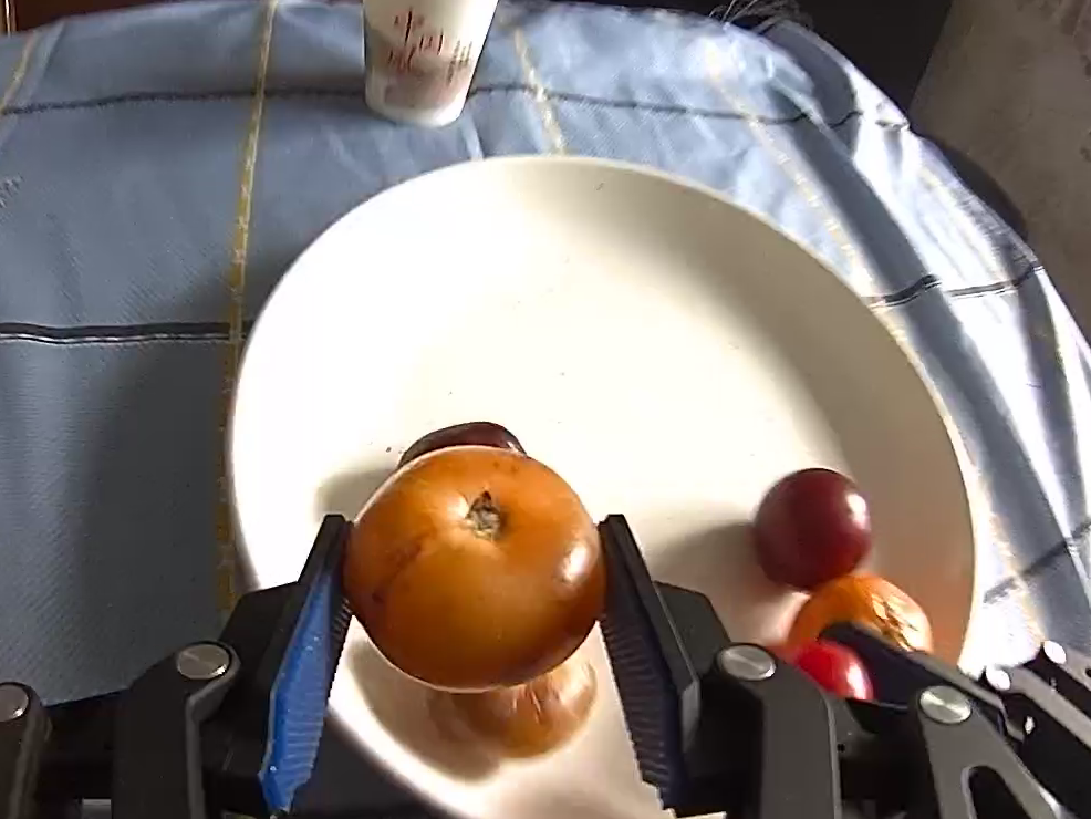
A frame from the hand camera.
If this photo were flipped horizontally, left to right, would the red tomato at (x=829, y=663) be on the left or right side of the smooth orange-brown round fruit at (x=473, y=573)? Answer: left
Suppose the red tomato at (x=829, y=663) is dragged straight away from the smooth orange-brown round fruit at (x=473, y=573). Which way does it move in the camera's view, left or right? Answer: right
